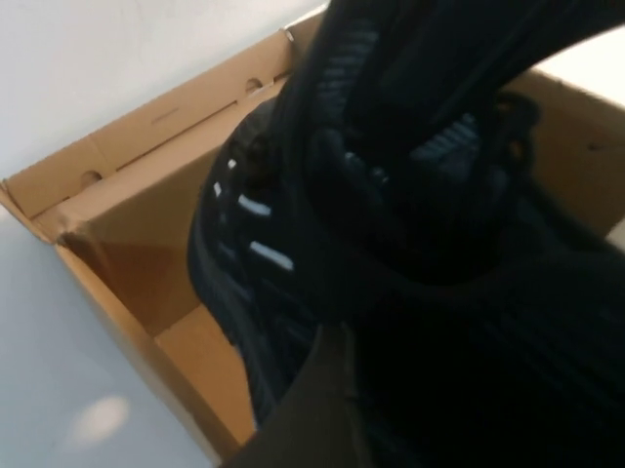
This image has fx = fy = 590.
1. Depth of the spot at (115, 147) minus depth of the spot at (566, 160)? Give it in millimetres. Format: JSON
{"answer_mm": 134}
2. Depth of the spot at (96, 50) minus depth of the spot at (601, 138)? Give it in millimetres. Format: JSON
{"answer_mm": 186}
3. Depth of the spot at (122, 432) minus depth of the spot at (116, 326)? Give it in millimetres. Format: JSON
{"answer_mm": 92}
4. How far is the spot at (566, 160) from the spot at (122, 432)? Give it in millimetres. Format: JSON
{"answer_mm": 367}
5. Estimate depth: the spot at (195, 21). Give it in millimetres. Format: JSON
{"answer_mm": 650}
